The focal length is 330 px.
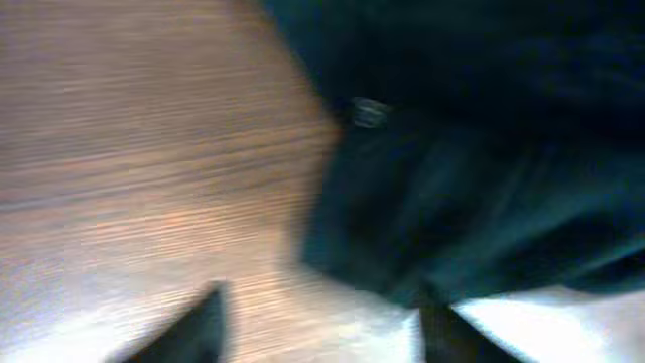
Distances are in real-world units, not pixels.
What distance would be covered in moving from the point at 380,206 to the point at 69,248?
170 mm

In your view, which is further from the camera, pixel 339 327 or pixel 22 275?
pixel 339 327

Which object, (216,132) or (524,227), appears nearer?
(216,132)

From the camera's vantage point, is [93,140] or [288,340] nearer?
[93,140]

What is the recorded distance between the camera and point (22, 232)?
0.161 meters

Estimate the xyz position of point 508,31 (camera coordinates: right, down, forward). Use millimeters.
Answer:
(119, -96, 208)

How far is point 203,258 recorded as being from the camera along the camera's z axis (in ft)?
0.600

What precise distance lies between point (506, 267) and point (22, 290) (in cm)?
28.0

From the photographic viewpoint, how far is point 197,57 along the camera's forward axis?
0.176 meters

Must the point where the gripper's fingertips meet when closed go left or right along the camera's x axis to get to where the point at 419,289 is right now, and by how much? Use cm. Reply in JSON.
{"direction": "right", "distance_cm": 6.1}

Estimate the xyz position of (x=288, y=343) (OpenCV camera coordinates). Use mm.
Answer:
(-21, 98, 199)

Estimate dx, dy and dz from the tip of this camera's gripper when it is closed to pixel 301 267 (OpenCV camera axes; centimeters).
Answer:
(-1.2, 1.8, 10.3)

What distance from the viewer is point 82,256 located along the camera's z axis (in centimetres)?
16.8

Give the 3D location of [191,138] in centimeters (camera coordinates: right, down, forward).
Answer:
(-7.1, -2.4, 17.8)

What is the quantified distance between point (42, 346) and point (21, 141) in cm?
10.4

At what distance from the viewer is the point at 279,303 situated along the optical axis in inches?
7.70

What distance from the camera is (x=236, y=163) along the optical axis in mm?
184

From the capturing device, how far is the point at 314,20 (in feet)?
0.623

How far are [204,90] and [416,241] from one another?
5.99 inches

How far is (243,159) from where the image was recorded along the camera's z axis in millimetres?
185

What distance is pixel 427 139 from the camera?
0.659 ft

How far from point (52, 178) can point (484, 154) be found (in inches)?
9.57

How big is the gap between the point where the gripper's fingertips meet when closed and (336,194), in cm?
10.5

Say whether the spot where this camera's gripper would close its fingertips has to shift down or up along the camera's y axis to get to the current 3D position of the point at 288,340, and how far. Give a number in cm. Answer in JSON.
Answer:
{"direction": "down", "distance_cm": 6.2}

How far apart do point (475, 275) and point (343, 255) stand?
0.092 meters
